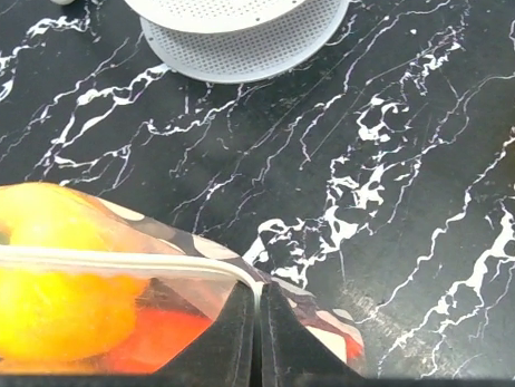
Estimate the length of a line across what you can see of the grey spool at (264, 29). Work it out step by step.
Physical size ≈ 17.1 cm
Opposite edges: (161, 59), (347, 6)
Size in pixels = √((347 - 161)² + (59 - 6)²) = 193 px
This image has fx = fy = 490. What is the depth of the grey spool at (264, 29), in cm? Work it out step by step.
Distance from the camera = focal length × physical size / size in pixels = 490 × 17.1 / 193 = 43.4 cm
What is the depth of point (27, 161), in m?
0.428
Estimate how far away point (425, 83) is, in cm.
39.0
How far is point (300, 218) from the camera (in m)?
0.372
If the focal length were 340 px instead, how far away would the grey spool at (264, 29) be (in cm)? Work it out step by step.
Distance from the camera = focal length × physical size / size in pixels = 340 × 17.1 / 193 = 30.1 cm
